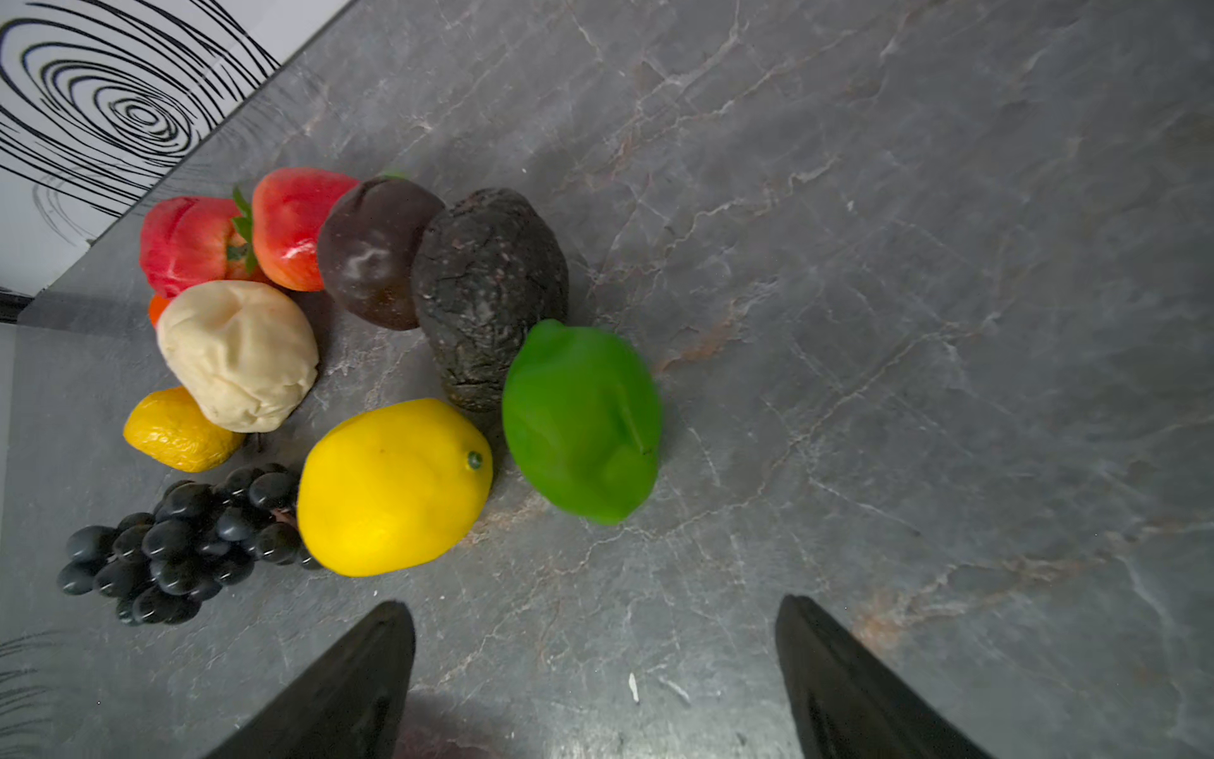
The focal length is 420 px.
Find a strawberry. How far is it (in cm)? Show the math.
Pixel: (297, 196)
Edges: (267, 275), (303, 168)
Apparent size = √((303 - 267)² + (275 - 168)²) = 113 px
Real size ≈ 5.5 cm
Depth = focal length · real size / apparent size = 420 · 5.5 / 113 = 20.4 cm
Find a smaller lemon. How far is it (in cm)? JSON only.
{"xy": [166, 431], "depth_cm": 24.6}
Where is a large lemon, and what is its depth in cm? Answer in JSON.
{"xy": [398, 475], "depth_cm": 15.3}
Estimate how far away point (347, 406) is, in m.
0.248
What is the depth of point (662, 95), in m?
0.178
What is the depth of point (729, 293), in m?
0.159
